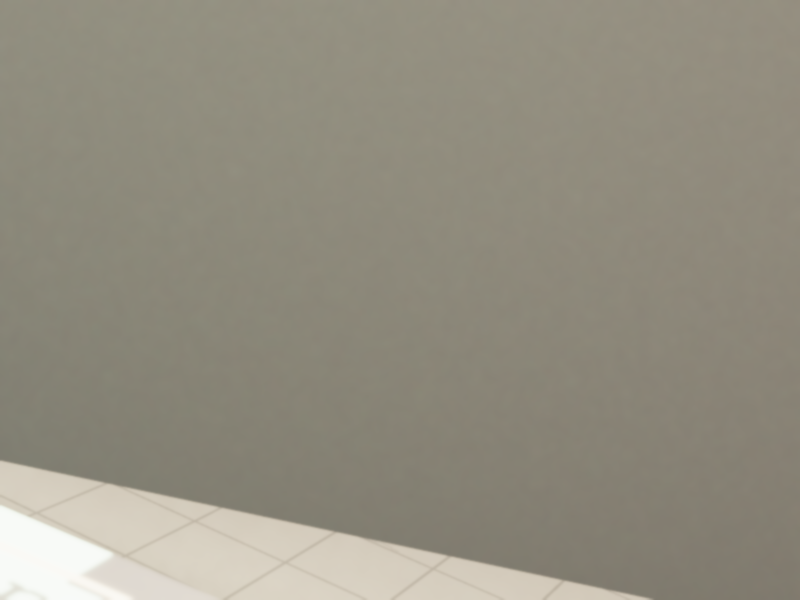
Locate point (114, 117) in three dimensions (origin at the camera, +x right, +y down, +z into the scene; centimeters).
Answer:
(-6.8, -4.3, 32.4)

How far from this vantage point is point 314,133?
32.3 centimetres

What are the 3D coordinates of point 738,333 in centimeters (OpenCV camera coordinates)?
(8.2, 0.8, 33.1)

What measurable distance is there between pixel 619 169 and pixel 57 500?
0.159 metres

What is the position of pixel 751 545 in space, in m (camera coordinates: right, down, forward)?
(0.089, 0.062, 0.346)

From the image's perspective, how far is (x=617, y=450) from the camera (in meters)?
0.341

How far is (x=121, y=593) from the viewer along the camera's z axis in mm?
152

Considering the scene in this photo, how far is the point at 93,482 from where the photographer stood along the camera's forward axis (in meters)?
0.349

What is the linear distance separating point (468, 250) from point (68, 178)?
98 millimetres

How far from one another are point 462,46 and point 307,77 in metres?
0.037

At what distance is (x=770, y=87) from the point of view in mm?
315

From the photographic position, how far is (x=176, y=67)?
0.321m

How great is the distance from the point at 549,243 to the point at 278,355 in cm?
7.2

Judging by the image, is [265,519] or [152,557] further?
[265,519]

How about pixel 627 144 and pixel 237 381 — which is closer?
pixel 627 144

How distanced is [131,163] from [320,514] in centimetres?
10.1

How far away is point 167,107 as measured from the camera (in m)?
0.323

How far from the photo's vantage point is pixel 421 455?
34.4 centimetres

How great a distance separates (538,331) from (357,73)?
0.076 metres

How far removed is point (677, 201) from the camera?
12.73 inches
